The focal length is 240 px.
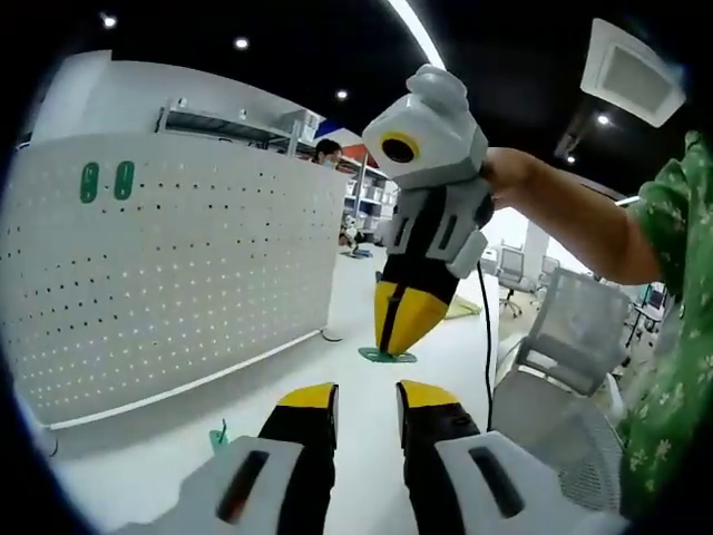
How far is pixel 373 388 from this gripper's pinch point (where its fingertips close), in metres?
0.310

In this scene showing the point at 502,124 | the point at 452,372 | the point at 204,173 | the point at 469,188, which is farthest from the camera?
the point at 502,124

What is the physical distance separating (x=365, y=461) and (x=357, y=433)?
0.177ft

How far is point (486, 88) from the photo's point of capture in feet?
6.371

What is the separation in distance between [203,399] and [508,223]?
19.384ft

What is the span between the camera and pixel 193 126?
1567mm

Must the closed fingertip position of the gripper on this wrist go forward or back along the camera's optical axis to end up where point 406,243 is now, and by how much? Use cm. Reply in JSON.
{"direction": "forward", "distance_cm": 4.3}

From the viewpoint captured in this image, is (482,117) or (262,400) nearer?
(262,400)

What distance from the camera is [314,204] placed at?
16.82 inches

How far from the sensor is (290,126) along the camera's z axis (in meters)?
2.431

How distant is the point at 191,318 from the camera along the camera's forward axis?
10.65 inches

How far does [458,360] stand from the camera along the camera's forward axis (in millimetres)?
509

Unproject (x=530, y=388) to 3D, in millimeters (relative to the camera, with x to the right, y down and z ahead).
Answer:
(718, 491, 723)

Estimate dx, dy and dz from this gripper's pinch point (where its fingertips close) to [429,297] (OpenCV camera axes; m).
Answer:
(0.043, -0.036, 0.012)

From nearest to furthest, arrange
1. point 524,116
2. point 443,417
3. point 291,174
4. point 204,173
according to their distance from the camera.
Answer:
point 443,417
point 204,173
point 291,174
point 524,116

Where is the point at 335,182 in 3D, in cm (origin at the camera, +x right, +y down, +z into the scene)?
(-5.4, -18.6, 45.8)

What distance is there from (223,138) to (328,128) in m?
1.925

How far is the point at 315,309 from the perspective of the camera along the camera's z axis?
520 millimetres

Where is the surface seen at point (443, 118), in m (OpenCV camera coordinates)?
(0.049, -0.093, 0.114)

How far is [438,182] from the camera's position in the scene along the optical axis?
0.508ft

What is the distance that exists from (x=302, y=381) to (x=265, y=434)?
351mm

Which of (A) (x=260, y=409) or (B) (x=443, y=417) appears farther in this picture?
(A) (x=260, y=409)

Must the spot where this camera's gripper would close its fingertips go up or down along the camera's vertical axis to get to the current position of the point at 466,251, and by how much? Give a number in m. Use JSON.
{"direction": "up", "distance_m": 0.064}

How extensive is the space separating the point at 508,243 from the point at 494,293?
4.533 meters

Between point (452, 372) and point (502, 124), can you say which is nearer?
point (452, 372)

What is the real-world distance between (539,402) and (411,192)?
989 millimetres

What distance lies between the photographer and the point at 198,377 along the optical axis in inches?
11.48
